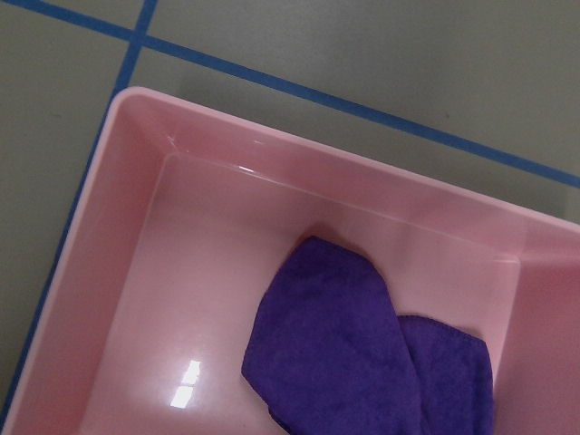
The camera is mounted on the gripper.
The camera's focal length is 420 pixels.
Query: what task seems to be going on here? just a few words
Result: moving a cloth into or out of a bin
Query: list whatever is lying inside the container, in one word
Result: cloth
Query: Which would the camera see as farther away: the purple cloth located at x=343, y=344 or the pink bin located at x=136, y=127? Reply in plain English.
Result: The purple cloth is the more distant one.
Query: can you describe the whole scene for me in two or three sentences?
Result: a pink plastic bin sits on a greyish surface marked with blue lines. inside it there's a crumpled or folded purple cloth, and the rest of the bin that's visible looks empty. some light is reflecting off the shiny bottom of the bin.
